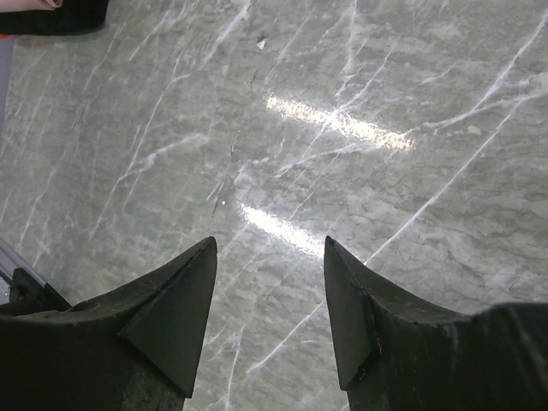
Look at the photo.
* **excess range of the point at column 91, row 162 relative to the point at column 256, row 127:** 13.7 cm
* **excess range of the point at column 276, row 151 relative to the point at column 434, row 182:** 6.6 cm
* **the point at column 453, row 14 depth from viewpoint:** 23.9 cm
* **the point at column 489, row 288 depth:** 23.4 cm
